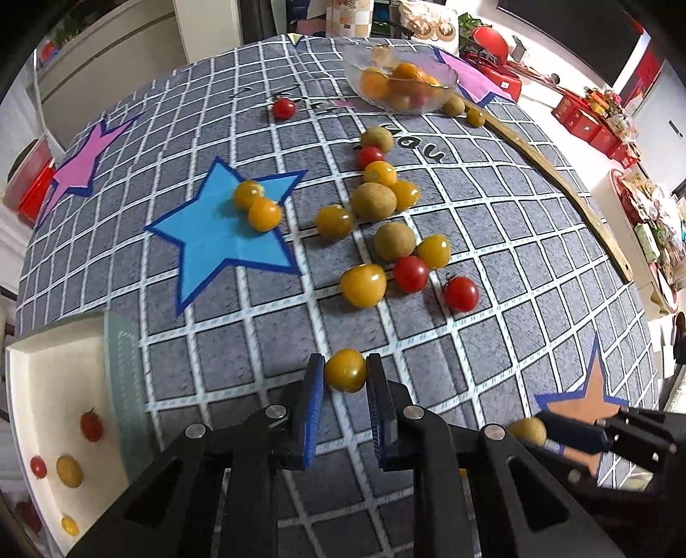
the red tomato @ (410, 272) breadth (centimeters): 2
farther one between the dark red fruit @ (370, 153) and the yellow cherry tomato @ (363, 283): dark red fruit
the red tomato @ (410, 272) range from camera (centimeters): 14
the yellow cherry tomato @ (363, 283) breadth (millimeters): 24
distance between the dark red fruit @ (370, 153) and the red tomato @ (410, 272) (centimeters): 10
